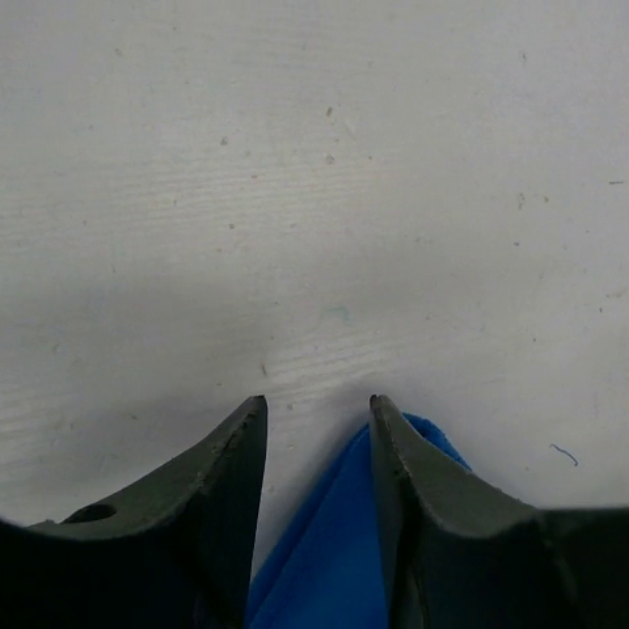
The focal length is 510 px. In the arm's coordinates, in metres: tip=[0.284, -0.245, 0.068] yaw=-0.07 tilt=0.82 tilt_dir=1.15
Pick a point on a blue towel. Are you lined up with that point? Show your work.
Blue towel: pixel (320, 579)
Where the gripper would land if it went straight down: (272, 367)
Gap right in the picture: about 0.017 m
Gap up in the picture: about -0.089 m
Picture right, in the arm's axes = (cos(yaw), sin(yaw)) = (cos(-0.07), sin(-0.07)) = (0.998, -0.070)
Picture up, in the arm's axes = (-sin(yaw), cos(yaw)) = (0.070, 0.998)
Move = gap right * picture right + gap up * picture up = 0.017 * (0.998, -0.070) + (-0.089) * (0.070, 0.998) = (0.011, -0.090) m
Target = tip + move = (0.284, -0.245) + (0.011, -0.090) = (0.295, -0.335) m
Distance to move = sqrt(0.011^2 + (-0.090)^2) = 0.091 m
Lined up (within 0.02 m)? 0.091 >= 0.02, so no
